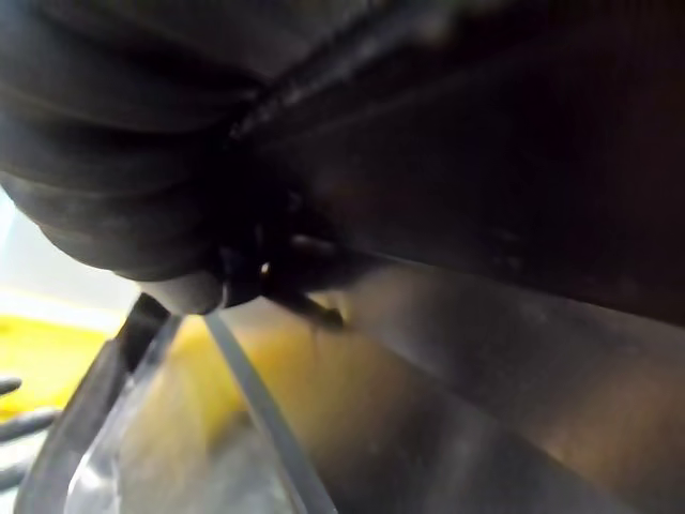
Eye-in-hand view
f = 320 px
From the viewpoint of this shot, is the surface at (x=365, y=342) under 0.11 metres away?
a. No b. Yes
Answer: b
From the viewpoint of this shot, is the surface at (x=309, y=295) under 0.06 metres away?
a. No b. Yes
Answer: a
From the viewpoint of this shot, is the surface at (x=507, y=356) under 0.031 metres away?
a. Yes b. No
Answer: b
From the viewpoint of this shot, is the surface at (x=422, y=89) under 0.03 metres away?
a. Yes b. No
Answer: b
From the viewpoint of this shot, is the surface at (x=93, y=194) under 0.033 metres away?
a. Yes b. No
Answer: b
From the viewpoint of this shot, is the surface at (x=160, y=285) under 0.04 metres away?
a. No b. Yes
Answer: a
